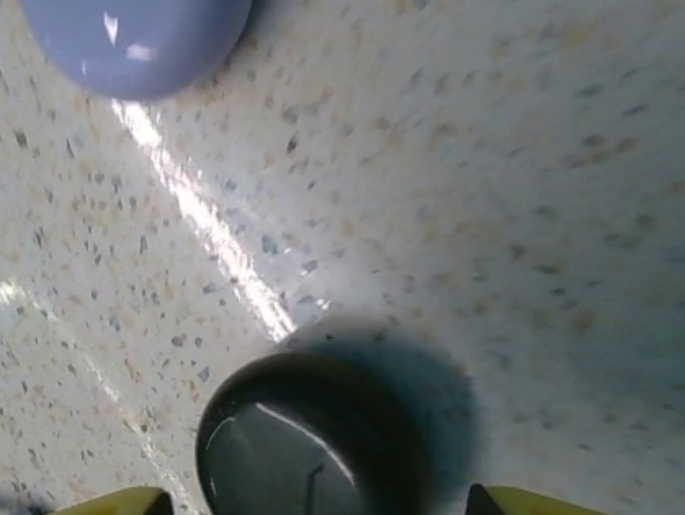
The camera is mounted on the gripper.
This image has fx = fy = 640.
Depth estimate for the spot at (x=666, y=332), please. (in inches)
4.2 in
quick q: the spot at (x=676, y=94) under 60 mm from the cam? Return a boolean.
False
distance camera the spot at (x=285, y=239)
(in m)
0.130 m
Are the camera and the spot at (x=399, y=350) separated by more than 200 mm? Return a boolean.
False
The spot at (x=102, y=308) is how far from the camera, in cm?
15.3 cm
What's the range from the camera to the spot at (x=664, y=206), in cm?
10.4 cm
